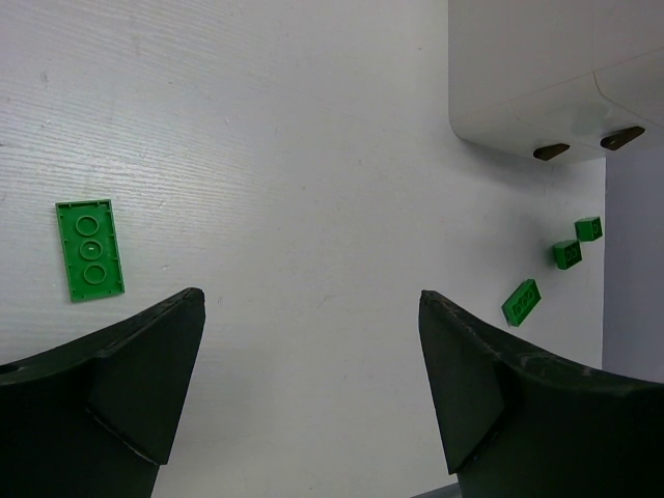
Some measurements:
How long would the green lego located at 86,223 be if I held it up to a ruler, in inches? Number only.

2.5

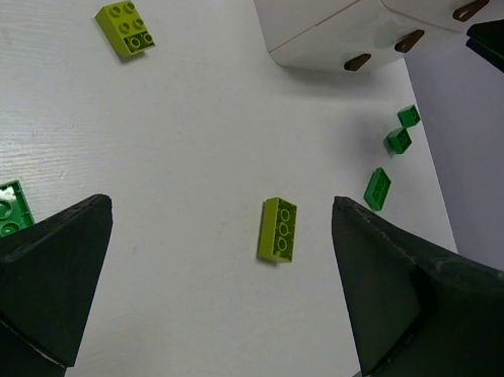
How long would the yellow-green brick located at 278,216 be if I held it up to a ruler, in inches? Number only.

2.7

